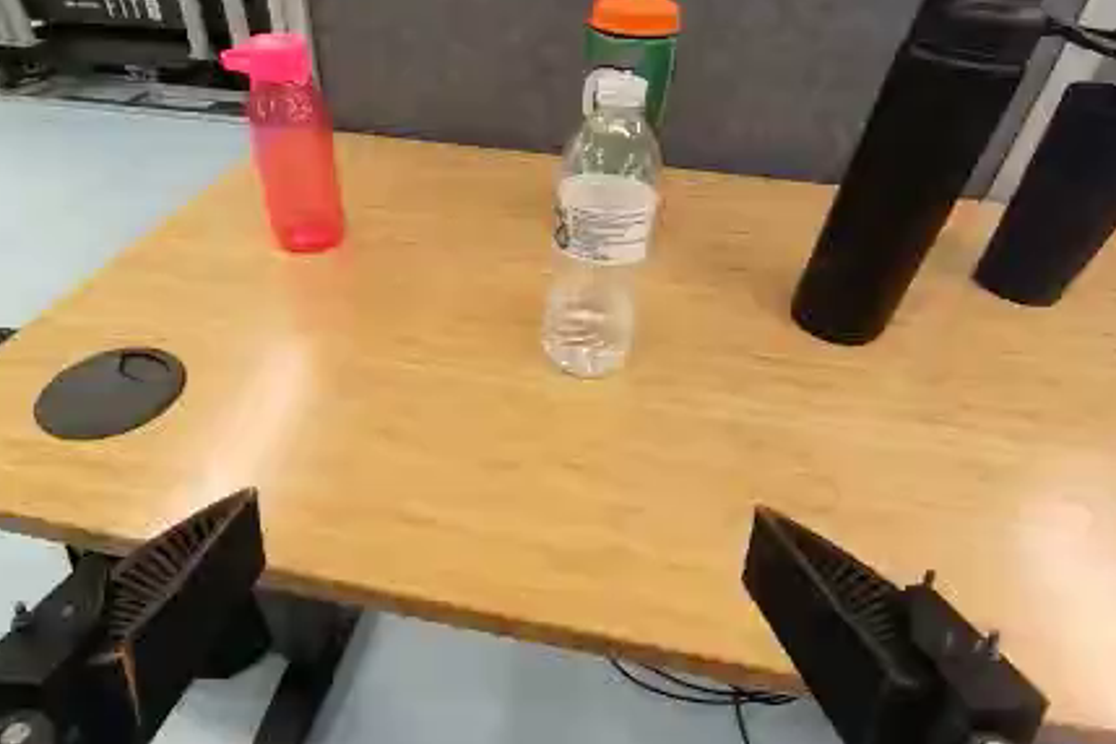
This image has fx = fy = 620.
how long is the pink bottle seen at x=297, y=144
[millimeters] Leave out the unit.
180
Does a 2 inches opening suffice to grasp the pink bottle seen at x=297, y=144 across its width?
No.
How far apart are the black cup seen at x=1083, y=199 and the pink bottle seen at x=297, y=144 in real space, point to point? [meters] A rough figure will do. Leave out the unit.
0.64
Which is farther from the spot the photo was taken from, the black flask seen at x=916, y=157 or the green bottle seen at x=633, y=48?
green bottle
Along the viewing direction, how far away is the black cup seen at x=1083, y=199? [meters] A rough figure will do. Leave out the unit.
0.48
